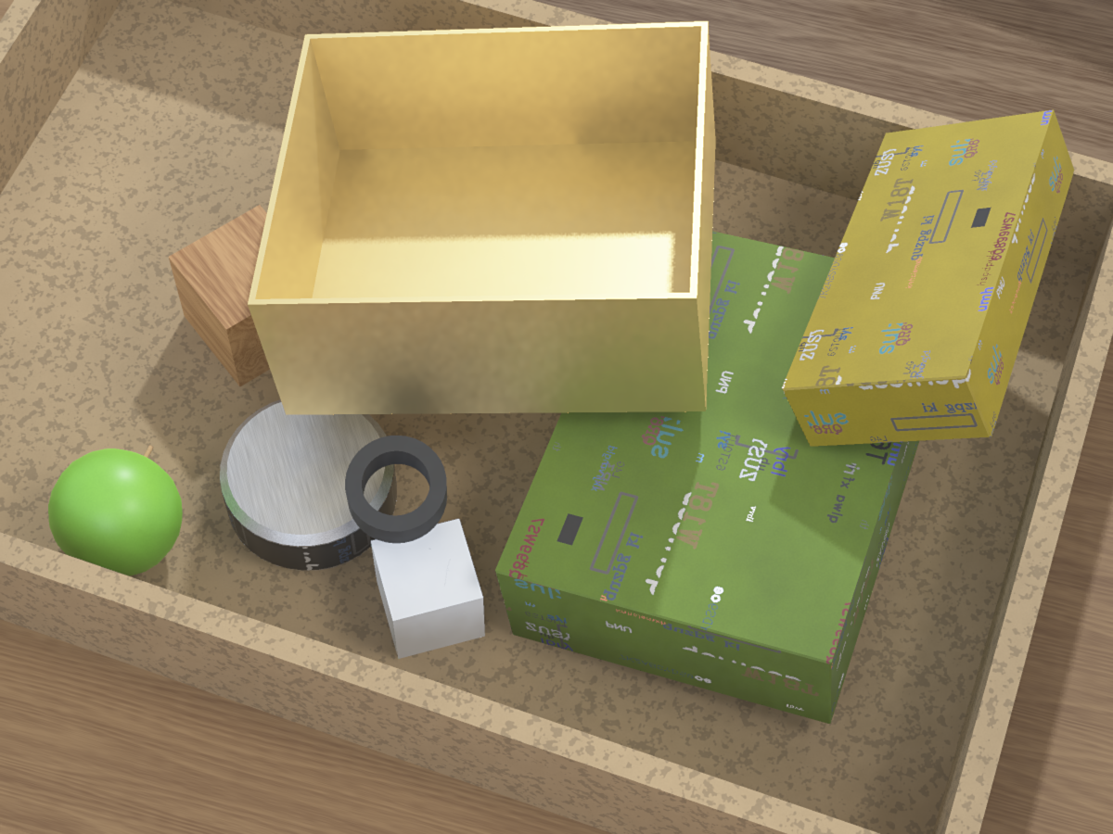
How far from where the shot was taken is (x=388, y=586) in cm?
95.9

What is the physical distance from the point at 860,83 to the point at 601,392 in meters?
1.400

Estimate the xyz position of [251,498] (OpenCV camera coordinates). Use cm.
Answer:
(-14.7, 3.9, 99.2)

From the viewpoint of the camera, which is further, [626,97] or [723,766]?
[626,97]

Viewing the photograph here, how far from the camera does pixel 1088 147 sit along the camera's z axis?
7.297ft

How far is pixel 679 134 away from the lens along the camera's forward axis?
105.6cm

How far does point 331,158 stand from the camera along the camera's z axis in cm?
106.4

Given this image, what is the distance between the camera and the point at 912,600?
100.6 centimetres

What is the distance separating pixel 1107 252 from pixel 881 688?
9.75 inches

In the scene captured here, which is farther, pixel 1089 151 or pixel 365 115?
pixel 1089 151

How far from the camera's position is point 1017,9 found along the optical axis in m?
2.324

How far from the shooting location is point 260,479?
997mm

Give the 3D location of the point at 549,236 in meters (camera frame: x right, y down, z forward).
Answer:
(-0.003, -0.090, 1.029)

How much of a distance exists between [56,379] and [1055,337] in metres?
0.524

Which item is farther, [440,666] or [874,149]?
[874,149]

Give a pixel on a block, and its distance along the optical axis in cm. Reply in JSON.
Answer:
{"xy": [429, 590], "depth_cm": 95.8}

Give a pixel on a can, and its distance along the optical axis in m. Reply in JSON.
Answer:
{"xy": [300, 486], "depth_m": 0.995}

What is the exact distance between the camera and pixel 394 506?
3.354 feet

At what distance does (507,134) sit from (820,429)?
0.798 ft
